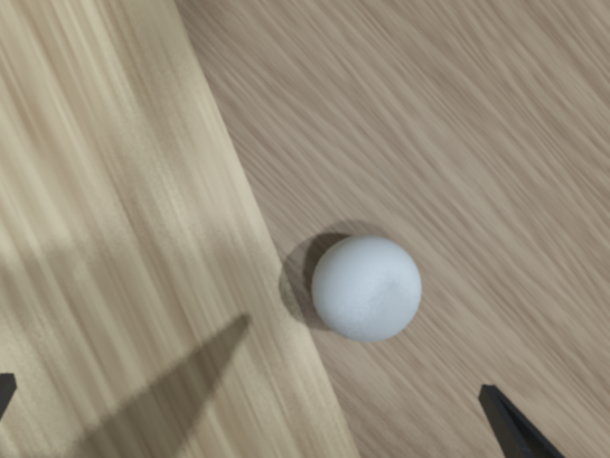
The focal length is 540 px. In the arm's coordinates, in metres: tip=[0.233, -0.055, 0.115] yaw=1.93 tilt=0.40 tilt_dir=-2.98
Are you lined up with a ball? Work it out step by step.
Ball: pixel (366, 288)
Where the gripper would land: (228, 299)
Gap right in the picture ≈ 0.048 m
Gap up in the picture ≈ 0.013 m
Picture right, in the arm's axes = (cos(yaw), sin(yaw)) = (cos(1.93), sin(1.93)) = (-0.352, 0.936)
Picture up, in the arm's axes = (-sin(yaw), cos(yaw)) = (-0.936, -0.352)
Move = gap right * picture right + gap up * picture up = 0.048 * (-0.352, 0.936) + 0.013 * (-0.936, -0.352) = (-0.029, 0.040) m
Target = tip + move = (0.233, -0.055) + (-0.029, 0.040) = (0.204, -0.015) m
Distance to move = sqrt((-0.029)^2 + 0.040^2) = 0.049 m
Lined up (within 0.02 m)? 0.049 >= 0.02, so no
